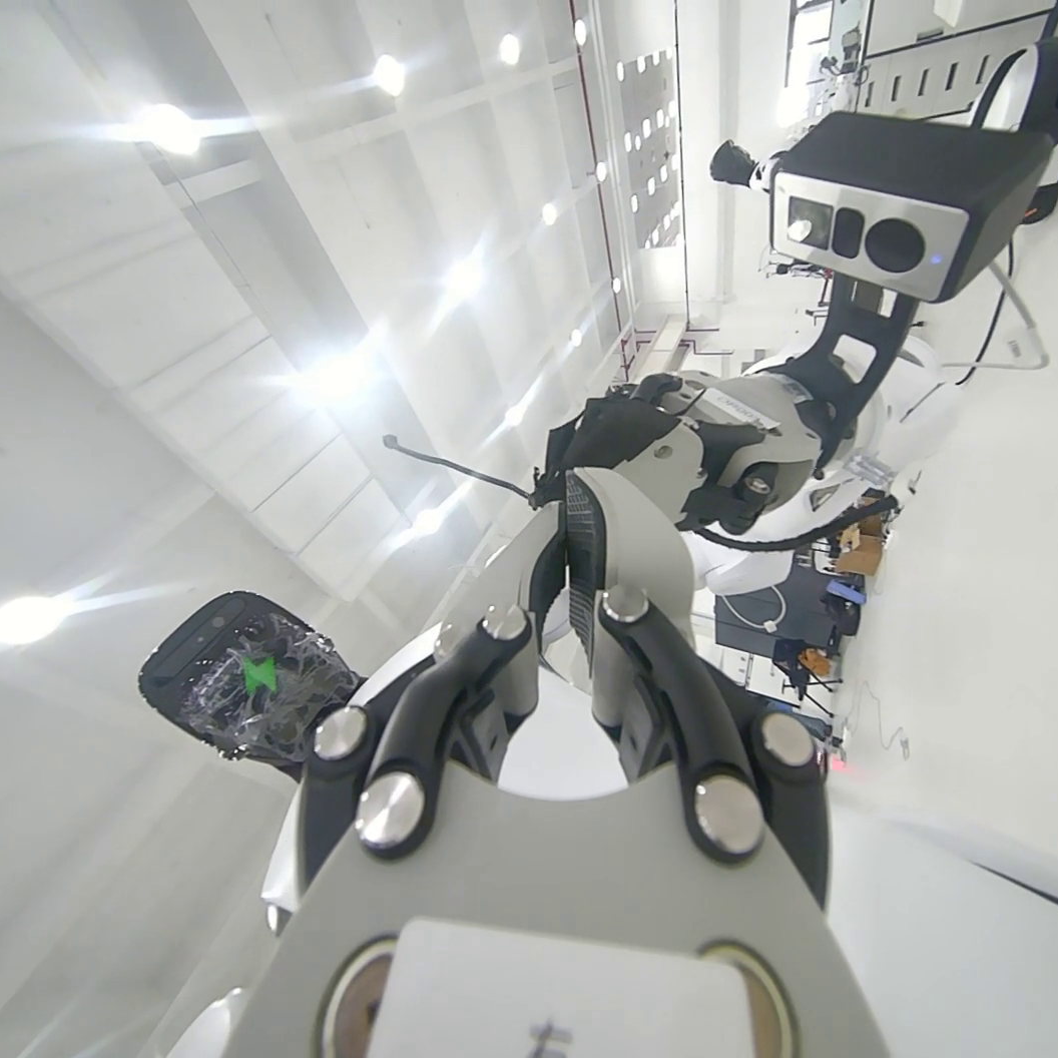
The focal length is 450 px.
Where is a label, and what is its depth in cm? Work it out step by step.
Pixel: (463, 990)
Edges: (387, 988), (744, 988)
Apparent size = 744 - 387 = 357 px
Actual size ≈ 3.8 cm
Distance from the camera = focal length * actual size / apparent size = 450 * 3.8 / 357 = 4.8 cm
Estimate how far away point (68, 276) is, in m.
2.054
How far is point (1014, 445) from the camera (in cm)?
182.7
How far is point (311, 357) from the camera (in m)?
3.317
